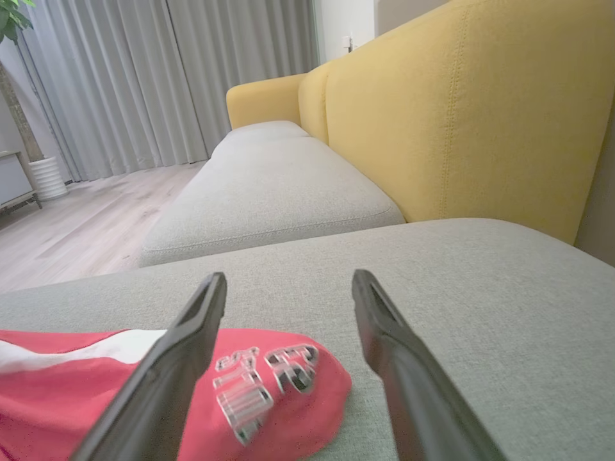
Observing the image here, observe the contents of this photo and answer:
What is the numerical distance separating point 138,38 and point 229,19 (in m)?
0.930

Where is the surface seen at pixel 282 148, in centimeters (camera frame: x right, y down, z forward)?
(-9.9, -32.1, 127.3)

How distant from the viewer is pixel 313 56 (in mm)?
3490

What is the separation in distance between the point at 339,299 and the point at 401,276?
75 mm

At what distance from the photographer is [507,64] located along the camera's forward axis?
505 millimetres

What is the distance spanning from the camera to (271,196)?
0.701 m

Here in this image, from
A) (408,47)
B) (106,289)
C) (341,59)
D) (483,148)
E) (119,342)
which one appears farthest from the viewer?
(341,59)

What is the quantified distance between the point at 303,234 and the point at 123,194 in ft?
8.288

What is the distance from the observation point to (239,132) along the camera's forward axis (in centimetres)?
229.2

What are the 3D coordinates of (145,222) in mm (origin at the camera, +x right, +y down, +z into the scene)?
(-983, -50, 1856)

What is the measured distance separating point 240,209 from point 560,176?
59.1cm

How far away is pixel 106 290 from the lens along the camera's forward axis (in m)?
0.370

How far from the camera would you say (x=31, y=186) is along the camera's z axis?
253.6cm

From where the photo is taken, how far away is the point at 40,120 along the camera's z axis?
3117 mm

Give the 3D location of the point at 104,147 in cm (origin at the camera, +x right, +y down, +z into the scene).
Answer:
(-230.0, -94.3, 347.5)

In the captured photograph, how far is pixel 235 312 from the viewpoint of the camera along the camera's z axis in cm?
29.2

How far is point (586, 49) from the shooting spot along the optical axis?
1.651 feet

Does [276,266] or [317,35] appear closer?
[276,266]

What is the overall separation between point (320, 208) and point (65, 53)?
12.805 ft

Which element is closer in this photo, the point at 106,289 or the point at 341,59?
the point at 106,289

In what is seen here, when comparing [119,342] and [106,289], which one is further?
[106,289]

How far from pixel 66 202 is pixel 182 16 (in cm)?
214.0

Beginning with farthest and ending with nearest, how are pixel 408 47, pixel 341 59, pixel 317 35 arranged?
pixel 317 35
pixel 341 59
pixel 408 47
